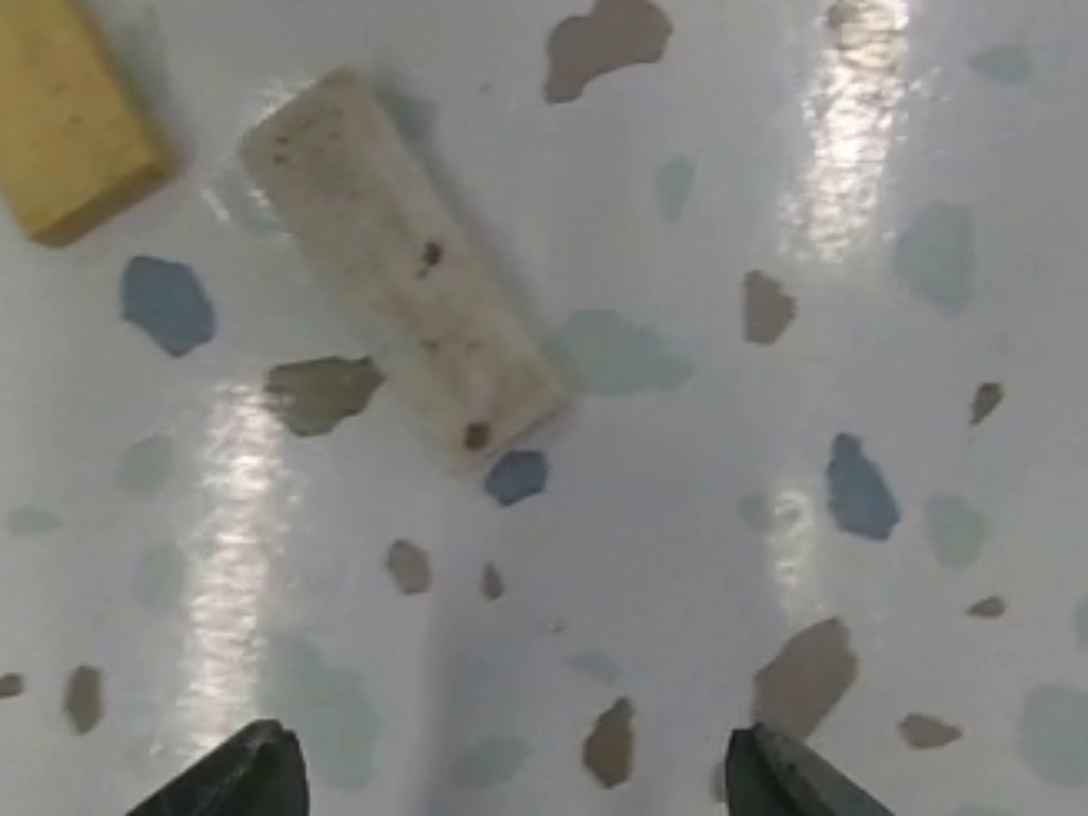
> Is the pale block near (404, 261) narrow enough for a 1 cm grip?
no
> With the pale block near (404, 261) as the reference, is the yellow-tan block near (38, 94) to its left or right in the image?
left
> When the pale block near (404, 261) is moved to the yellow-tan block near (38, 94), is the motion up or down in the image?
up
